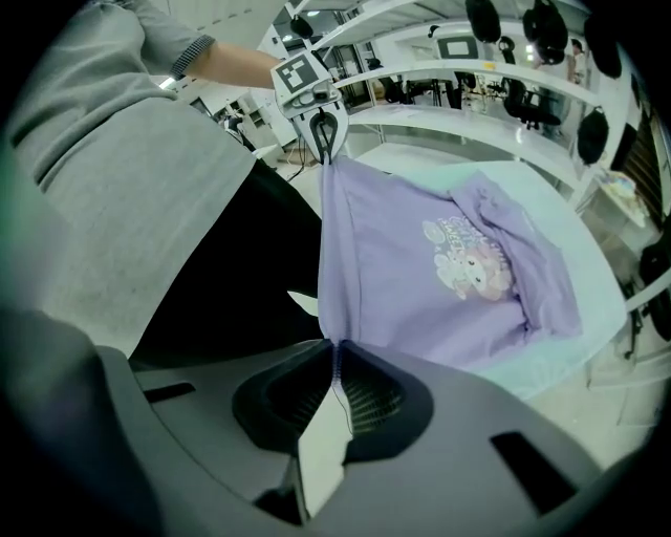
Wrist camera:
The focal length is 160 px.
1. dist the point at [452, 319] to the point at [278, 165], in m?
4.23 metres
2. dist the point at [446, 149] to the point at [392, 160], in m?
0.60 metres
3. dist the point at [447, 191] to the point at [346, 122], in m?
0.29 metres
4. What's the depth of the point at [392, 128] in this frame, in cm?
157 centimetres
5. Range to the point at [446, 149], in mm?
1231 millimetres
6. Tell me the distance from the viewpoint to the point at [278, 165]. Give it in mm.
3247 millimetres
